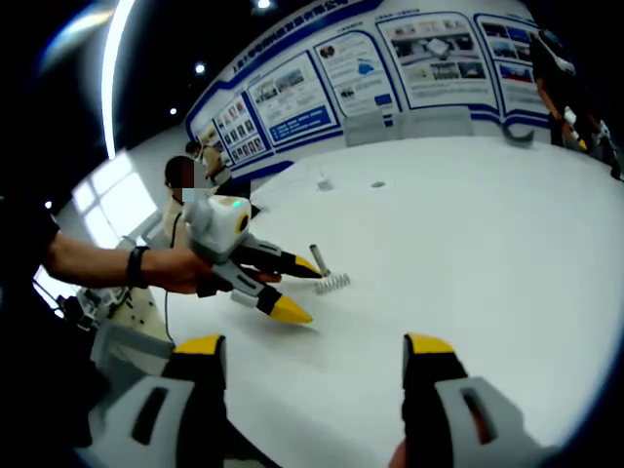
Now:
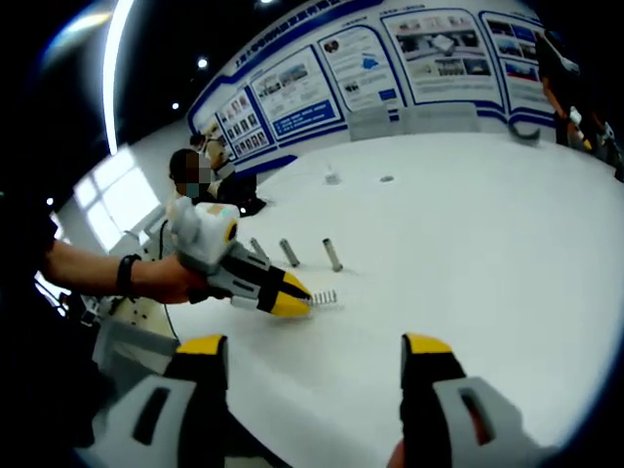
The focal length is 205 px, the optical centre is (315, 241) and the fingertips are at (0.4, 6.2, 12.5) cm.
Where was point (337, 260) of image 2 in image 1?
[324, 266]
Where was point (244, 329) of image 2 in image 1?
[242, 330]
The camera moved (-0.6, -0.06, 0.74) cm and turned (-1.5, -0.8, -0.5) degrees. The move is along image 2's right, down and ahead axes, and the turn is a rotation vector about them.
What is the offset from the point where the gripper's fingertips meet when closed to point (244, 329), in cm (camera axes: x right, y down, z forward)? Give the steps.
In image 1: (242, 330)
Lens distortion: too large to triangulate
Depth ≈ 28.3 cm
Right of the camera ≈ -11.0 cm
Down from the camera ≈ 13.5 cm
Offset = (right, down, depth) − fingertips = (-11.0, 13.5, 28.3) − (0.4, 6.2, 12.5) = (-11.4, 7.3, 15.8) cm
Would closing now pinch that exact spot? no
